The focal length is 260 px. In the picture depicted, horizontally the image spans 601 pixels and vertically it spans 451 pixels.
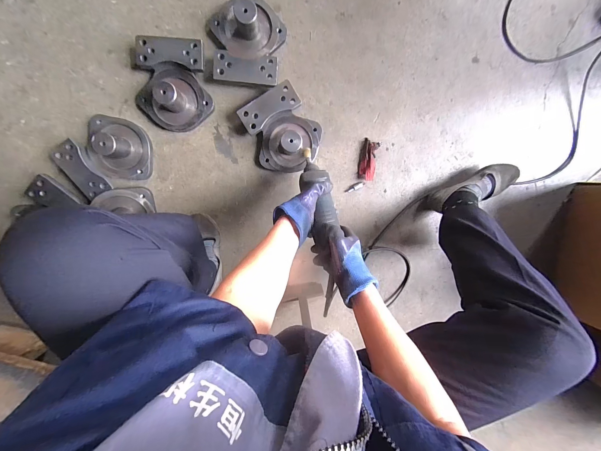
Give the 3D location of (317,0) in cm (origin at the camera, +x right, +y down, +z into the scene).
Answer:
(4.1, -53.8, 61.1)

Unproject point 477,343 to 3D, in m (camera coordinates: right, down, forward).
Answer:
(0.259, 0.172, 0.373)

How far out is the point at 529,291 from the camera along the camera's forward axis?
15.20 inches

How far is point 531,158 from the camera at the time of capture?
0.691 meters

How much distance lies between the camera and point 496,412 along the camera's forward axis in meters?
0.339

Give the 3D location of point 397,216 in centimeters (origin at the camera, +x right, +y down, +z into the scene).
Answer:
(26.5, -2.5, 69.9)

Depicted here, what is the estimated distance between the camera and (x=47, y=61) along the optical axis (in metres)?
0.581

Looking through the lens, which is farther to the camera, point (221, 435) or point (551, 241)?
point (551, 241)

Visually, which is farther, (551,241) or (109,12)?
(551,241)

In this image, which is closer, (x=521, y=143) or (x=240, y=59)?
(x=240, y=59)

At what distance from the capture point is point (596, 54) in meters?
0.642

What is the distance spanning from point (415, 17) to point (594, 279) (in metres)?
0.821

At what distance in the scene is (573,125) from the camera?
2.273 feet

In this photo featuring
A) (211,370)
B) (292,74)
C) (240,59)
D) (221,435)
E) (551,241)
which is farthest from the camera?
(551,241)

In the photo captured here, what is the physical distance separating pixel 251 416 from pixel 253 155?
1.910 feet

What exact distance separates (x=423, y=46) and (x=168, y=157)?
0.697 meters

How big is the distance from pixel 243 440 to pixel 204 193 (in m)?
0.591

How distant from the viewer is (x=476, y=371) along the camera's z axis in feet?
1.191

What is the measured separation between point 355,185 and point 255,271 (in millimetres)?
415

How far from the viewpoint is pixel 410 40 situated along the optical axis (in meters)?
0.638

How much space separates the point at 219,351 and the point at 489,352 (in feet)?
1.249

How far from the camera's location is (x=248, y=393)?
16.7 cm

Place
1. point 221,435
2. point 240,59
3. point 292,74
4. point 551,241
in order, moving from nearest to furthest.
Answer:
point 221,435 → point 240,59 → point 292,74 → point 551,241
